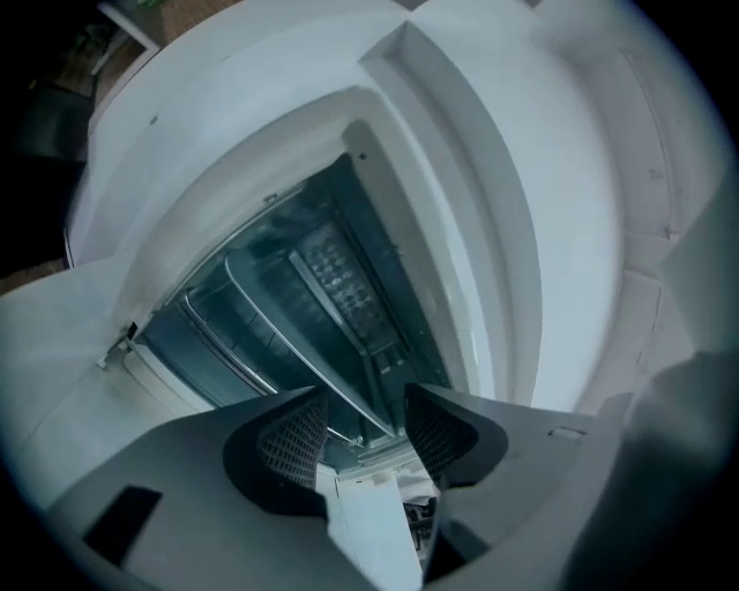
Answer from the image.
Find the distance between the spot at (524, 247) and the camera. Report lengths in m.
It's 0.446 m away.
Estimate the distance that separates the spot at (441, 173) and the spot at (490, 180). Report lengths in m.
roughly 0.162 m
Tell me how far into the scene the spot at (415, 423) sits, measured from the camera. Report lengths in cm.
Roughly 8.4 cm.
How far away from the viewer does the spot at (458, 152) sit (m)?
Approximately 0.438 m.
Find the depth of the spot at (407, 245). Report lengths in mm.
Somewhere near 89 mm.
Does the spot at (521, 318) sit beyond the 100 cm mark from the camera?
no
